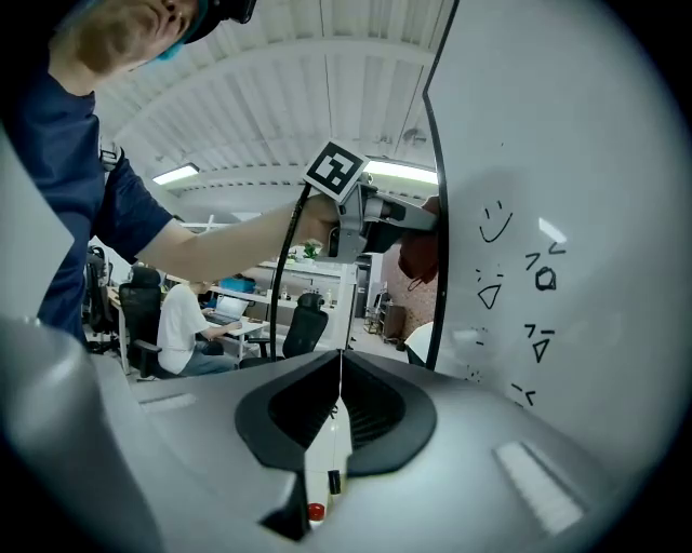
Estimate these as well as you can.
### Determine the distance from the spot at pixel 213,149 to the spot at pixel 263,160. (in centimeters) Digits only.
83.2

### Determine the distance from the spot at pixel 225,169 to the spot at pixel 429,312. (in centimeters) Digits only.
468.1

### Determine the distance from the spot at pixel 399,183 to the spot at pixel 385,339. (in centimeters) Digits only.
369.4

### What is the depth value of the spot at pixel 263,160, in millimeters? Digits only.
2086

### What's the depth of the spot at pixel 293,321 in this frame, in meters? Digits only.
1.596

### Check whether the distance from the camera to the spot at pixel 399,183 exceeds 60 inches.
Yes.

